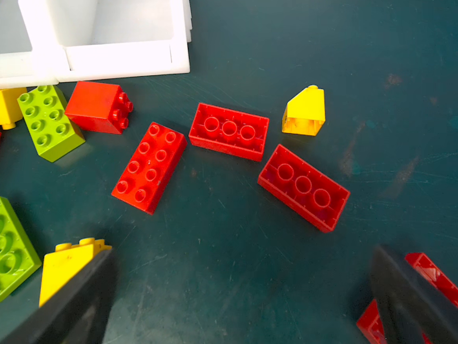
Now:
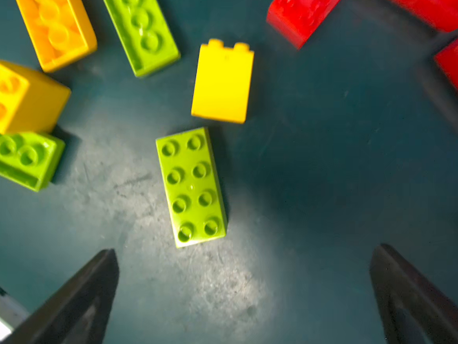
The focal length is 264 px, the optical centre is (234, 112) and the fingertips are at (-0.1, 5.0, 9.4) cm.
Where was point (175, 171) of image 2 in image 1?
out of view
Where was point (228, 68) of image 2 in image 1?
[70, 267]
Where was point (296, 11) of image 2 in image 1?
[135, 187]
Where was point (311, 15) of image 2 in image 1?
[149, 186]
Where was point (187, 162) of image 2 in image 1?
out of view
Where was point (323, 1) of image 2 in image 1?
[157, 172]
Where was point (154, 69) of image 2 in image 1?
[13, 288]
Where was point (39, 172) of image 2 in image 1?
out of view
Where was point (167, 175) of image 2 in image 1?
out of view
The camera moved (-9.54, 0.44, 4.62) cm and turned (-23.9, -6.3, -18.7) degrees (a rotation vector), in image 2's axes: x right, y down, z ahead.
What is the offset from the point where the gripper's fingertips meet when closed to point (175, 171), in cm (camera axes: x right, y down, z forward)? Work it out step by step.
In image 1: out of view, so can't triangulate
Estimated depth ≈ 16.1 cm
Right of the camera ≈ -3.6 cm
Down from the camera ≈ 3.4 cm
From the fingertips = (right, down, depth) - fingertips = (-3.6, 3.4, 16.1) - (-0.1, 5.0, 9.4) = (-3.5, -1.6, 6.7) cm
Is that point where the fingertips would close? no
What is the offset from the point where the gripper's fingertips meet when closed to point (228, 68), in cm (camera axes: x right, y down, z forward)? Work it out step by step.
In image 1: (70, 267)
Lens distortion: small
Without the rotation = (70, 267) rotated by (23.9, 6.3, 18.7) degrees = (103, 94)
Parallax in x = 103 - 228 = -125 px
Pixels from centre = 103 - 234 = -131 px
Depth = (focal length * move right - pixels from centre * move ahead) / parallax = (264 * (-9.54) - (-131) * 4.62) / (-125) = (-2518.56 - (-605.22)) / (-125) = -1913.34 / (-125) = 15.3 cm
Right of the camera ≈ -0.3 cm
Down from the camera ≈ -2.4 cm
From the fingertips = (right, down, depth) - fingertips = (-0.3, -2.4, 15.3) - (-0.1, 5.0, 9.4) = (-0.2, -7.4, 5.9) cm
Is that point where the fingertips would close? no
